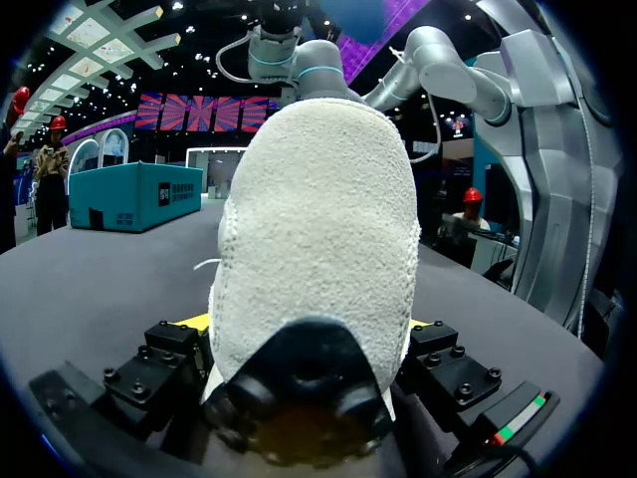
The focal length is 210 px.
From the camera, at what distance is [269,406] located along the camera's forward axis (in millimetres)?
39

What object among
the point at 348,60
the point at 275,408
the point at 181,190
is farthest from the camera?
the point at 348,60

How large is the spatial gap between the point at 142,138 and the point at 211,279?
245.35 inches

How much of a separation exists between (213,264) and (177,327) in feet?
0.612

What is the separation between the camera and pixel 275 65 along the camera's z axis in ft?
1.078

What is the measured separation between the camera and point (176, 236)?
33.4 cm

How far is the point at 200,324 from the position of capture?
0.261 feet

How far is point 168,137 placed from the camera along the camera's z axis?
13.527ft

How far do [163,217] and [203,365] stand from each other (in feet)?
1.553

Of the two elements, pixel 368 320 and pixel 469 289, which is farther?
pixel 469 289

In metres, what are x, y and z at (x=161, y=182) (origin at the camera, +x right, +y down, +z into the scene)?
(-0.342, -0.128, 0.383)

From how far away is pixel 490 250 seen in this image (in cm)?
80.5

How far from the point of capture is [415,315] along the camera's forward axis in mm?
168

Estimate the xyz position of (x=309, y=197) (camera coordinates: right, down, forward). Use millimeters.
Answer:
(-1, -10, 52)

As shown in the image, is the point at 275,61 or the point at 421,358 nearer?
the point at 421,358

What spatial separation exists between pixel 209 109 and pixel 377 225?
6.176 m

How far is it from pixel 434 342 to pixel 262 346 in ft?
0.209

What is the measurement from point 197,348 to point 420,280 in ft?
0.853

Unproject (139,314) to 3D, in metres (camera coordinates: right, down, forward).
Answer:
(-0.139, 0.061, 0.121)

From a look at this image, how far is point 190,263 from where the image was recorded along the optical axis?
9.23 inches

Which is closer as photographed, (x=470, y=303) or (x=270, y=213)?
(x=270, y=213)

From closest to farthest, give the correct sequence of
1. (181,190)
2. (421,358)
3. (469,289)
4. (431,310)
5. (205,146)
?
(421,358)
(431,310)
(469,289)
(181,190)
(205,146)

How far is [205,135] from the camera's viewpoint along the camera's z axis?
14.951 ft
